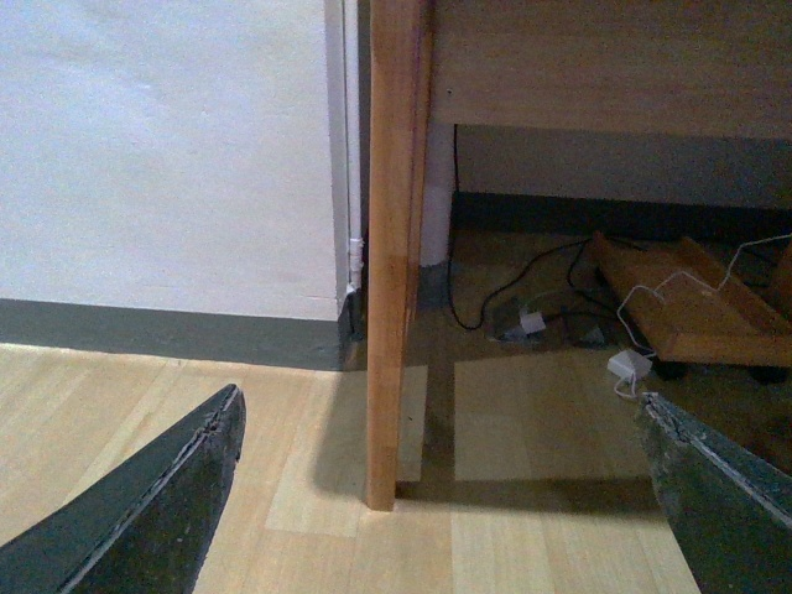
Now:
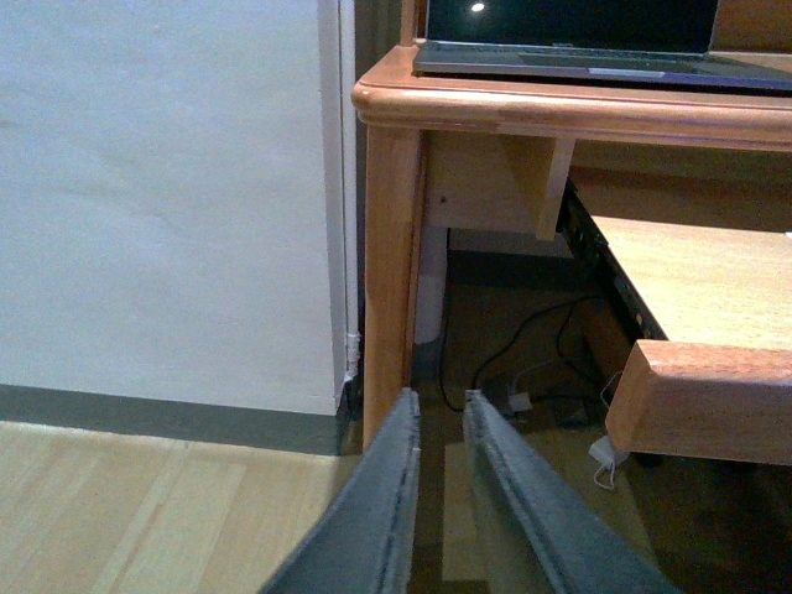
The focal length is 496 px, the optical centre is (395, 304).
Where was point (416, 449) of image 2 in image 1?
on the gripper
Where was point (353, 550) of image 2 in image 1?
on the gripper
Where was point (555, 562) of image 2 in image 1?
on the gripper
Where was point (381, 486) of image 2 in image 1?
on the gripper
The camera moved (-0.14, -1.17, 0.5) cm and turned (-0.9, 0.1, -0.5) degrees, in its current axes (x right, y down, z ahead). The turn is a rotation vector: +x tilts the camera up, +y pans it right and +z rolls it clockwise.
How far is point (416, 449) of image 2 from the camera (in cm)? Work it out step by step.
Match in image 1: it moves with the camera, so can't triangulate
Depth by eye: about 7.9 cm
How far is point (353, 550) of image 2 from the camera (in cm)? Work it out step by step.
Match in image 1: it moves with the camera, so can't triangulate
Depth by eye: about 6.0 cm
